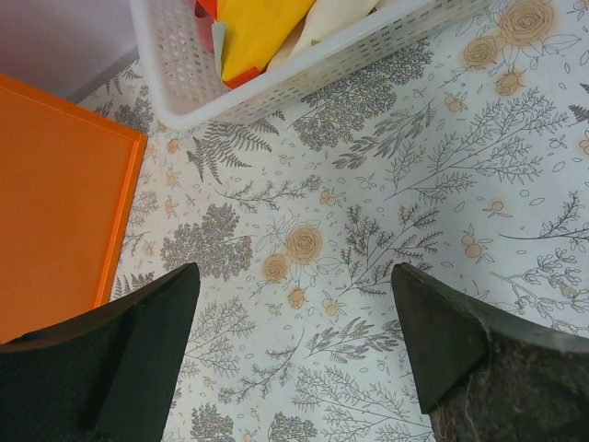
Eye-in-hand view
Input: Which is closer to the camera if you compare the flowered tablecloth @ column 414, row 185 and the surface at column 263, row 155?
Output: The flowered tablecloth @ column 414, row 185, I think.
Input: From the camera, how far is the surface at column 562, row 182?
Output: The surface at column 562, row 182 sits about 0.284 meters away.
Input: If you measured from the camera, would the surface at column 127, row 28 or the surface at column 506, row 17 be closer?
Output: That's the surface at column 506, row 17.
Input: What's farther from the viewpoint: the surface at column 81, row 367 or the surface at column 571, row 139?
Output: The surface at column 571, row 139 is deeper.
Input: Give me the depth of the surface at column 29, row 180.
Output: It's roughly 0.363 meters from the lens.
